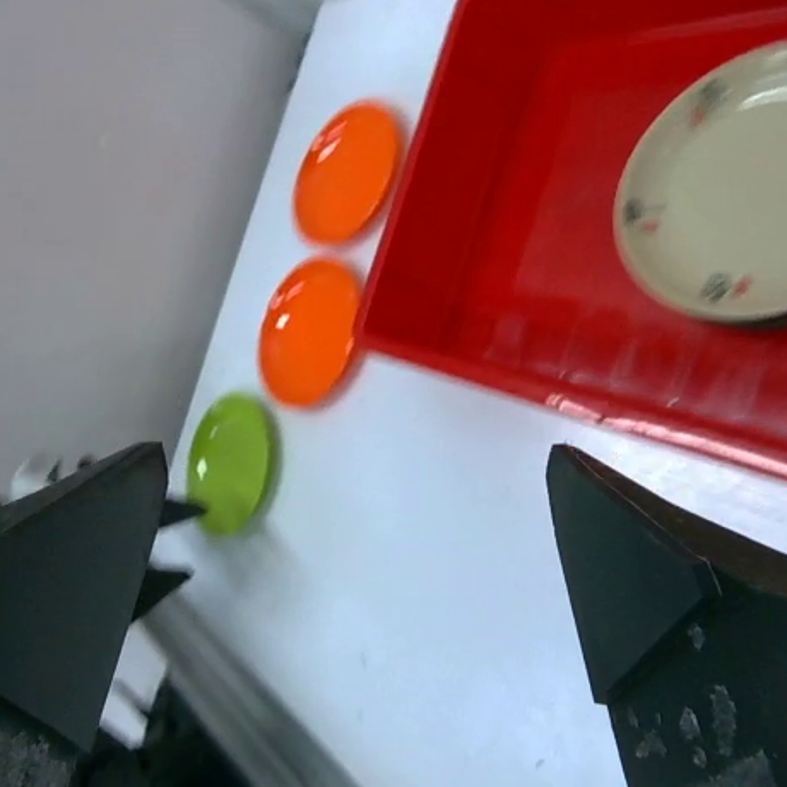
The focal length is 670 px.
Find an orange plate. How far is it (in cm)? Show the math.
Location: (305, 349)
Endpoints: (299, 404), (317, 258)
Apparent size = sqrt((317 - 299)**2 + (404 - 258)**2) = 147 px
True size ~ 14.5 cm
Depth = focal length * true size / apparent size = 670 * 14.5 / 147 = 66.1 cm
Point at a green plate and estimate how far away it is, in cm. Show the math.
Location: (233, 445)
Endpoints: (228, 533), (234, 394)
Apparent size = sqrt((234 - 228)**2 + (533 - 394)**2) = 139 px
True size ~ 14.4 cm
Depth = focal length * true size / apparent size = 670 * 14.4 / 139 = 69.4 cm
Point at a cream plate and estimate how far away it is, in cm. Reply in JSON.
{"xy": [765, 192], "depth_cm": 36.0}
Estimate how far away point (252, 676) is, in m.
0.62
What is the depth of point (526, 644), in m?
0.43
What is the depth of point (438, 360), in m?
0.44
